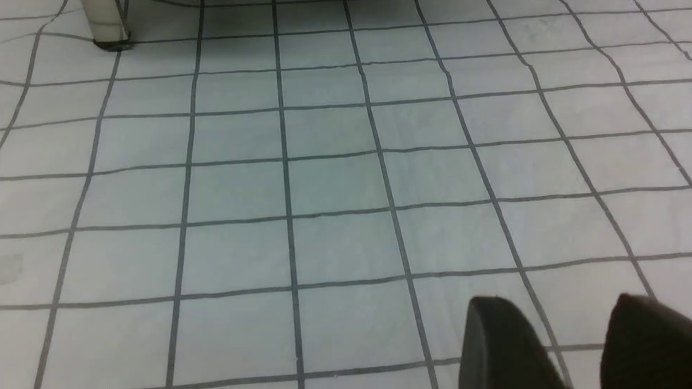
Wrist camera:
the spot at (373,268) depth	288 mm
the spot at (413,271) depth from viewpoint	289 mm
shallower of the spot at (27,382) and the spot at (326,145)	the spot at (27,382)
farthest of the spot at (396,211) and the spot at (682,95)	the spot at (682,95)
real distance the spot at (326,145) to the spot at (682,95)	223 mm
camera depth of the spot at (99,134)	356 mm
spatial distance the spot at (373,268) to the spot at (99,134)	180 mm
